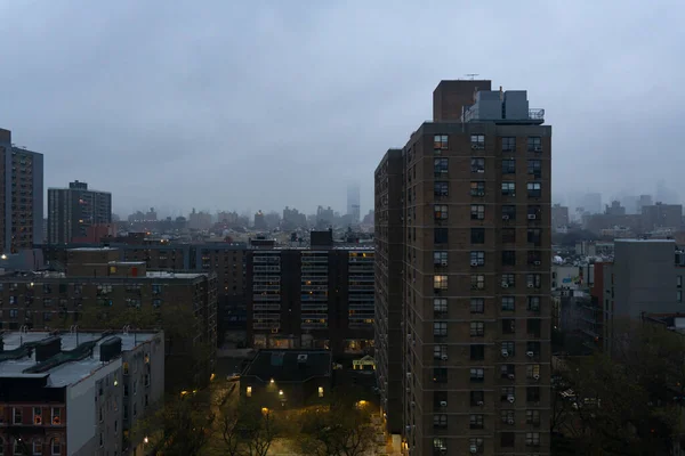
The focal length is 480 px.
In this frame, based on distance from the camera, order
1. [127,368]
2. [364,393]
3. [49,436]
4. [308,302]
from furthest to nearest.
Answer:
[308,302] → [364,393] → [127,368] → [49,436]

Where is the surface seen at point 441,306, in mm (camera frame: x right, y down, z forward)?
(6234, 4937, 30219)

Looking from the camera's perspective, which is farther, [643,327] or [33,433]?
[643,327]

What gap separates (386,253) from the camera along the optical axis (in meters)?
43.9

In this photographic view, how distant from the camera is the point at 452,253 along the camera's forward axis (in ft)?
98.9

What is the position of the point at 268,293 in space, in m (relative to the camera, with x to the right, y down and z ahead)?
(-12.29, 10.95, 79.88)

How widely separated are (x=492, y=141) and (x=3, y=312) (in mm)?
55583

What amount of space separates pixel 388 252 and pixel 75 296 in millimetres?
36873

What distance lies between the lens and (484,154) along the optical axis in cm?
3009

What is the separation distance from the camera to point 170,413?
35.4 m

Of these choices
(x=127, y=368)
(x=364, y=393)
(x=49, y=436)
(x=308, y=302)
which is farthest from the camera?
(x=308, y=302)

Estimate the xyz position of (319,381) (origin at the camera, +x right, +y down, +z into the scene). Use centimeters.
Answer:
(-253, 1657, 5166)

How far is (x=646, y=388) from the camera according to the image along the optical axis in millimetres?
36062

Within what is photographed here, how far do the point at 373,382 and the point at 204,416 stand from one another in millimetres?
24869

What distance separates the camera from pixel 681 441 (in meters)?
35.6

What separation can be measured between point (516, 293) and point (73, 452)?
2957 cm

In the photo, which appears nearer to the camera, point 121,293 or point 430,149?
point 430,149

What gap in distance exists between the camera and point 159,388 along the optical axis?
4416 cm

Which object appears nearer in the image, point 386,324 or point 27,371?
point 27,371

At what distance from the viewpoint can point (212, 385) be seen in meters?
51.3

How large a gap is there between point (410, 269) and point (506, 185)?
930 centimetres

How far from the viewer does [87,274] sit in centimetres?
5781

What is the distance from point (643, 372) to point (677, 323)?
14600 millimetres
